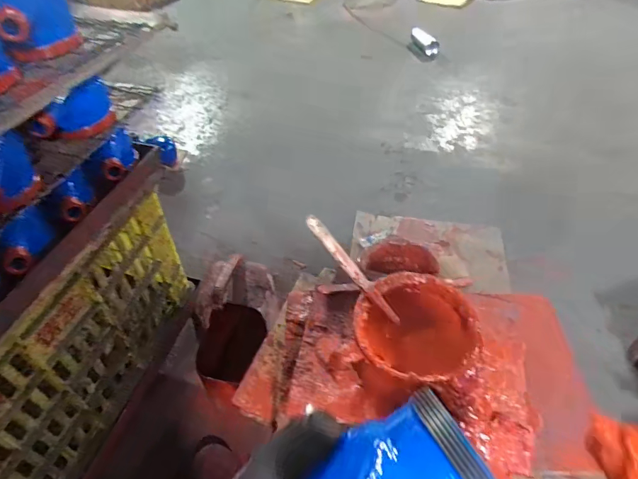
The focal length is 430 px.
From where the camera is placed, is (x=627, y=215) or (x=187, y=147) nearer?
(x=627, y=215)

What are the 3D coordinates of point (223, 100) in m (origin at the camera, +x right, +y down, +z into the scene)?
(-0.557, -0.808, 2.466)

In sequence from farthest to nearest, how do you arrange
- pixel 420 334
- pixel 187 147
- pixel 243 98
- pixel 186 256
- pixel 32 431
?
pixel 243 98 → pixel 187 147 → pixel 186 256 → pixel 32 431 → pixel 420 334

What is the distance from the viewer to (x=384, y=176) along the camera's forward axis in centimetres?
146.6

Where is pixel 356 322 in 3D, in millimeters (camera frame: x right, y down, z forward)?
(44, 98, 506)

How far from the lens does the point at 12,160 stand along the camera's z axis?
17.61 inches

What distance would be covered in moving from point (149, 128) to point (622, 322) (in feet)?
7.362

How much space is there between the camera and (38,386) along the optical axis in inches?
23.48

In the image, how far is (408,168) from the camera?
1.601 m

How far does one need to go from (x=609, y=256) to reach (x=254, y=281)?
114.1 centimetres

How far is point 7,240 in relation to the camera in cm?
47.2

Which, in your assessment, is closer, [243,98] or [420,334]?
[420,334]

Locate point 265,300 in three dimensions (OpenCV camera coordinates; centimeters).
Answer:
(-9.8, 11.1, 78.3)

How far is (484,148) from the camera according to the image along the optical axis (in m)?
1.616

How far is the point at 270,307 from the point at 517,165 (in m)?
1.128

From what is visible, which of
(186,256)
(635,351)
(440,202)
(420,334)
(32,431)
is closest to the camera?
(420,334)

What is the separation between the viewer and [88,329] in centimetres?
68.1

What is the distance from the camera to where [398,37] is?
2.667m

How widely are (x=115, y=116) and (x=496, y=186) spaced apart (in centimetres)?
130.8

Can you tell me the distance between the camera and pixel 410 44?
92.17 inches

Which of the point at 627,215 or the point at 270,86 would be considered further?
the point at 270,86

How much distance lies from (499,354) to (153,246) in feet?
2.033

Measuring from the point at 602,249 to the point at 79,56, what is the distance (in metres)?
1.471
